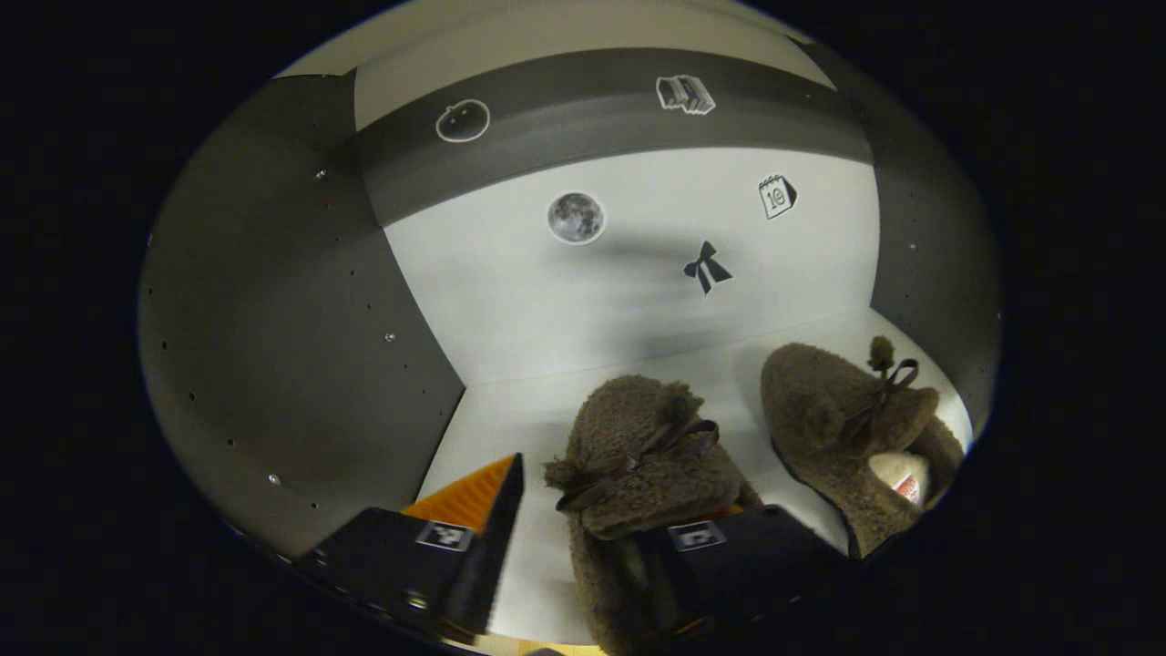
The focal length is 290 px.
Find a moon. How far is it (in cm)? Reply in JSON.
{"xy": [576, 218], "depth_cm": 20.9}
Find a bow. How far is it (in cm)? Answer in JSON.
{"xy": [706, 269], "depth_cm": 23.7}
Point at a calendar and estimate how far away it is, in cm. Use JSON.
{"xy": [776, 197], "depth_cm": 19.3}
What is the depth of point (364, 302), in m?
0.188
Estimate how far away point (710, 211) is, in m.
0.206
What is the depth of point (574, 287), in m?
0.245
